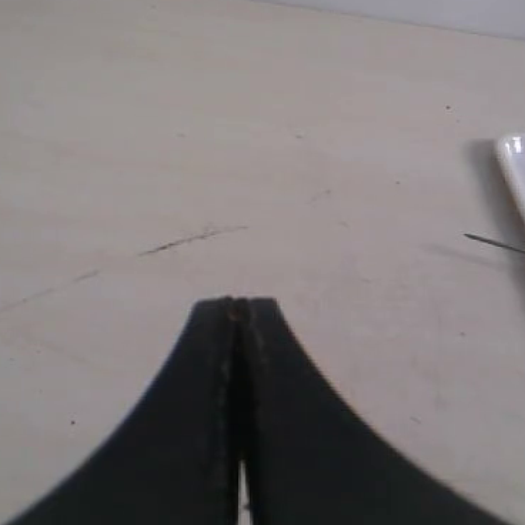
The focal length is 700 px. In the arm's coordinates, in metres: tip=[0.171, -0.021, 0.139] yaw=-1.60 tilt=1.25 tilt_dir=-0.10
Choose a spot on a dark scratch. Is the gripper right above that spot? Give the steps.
Dark scratch: at (228, 230)
Going straight down, the gripper lands: below the image
Offset right in the image ≈ 0.036 m
Offset up in the image ≈ 0.210 m
Image right, in the arm's axes = (cos(yaw), sin(yaw)) = (cos(-1.60), sin(-1.60)) = (-0.029, -1.000)
Image up, in the arm's axes = (-sin(yaw), cos(yaw)) = (1.000, -0.029)
Move = offset right × image right + offset up × image up = 0.036 × (-0.029, -1.000) + 0.210 × (1.000, -0.029) = (0.209, -0.042) m
Goal = tip + move = (0.171, -0.021) + (0.209, -0.042) = (0.380, -0.063) m
Length of the move = √(0.209² + (-0.042)²) = 0.213 m
Lined up (within 0.02 m)? 0.213 ≥ 0.02, so no
